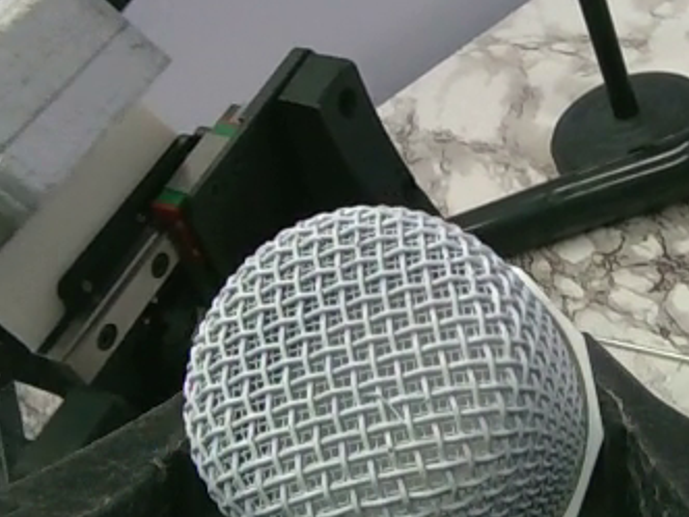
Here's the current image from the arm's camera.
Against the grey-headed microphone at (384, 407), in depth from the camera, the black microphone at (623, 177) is farther.
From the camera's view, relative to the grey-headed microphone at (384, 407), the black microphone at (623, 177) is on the right.
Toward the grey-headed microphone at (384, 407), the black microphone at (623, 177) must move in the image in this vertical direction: down.
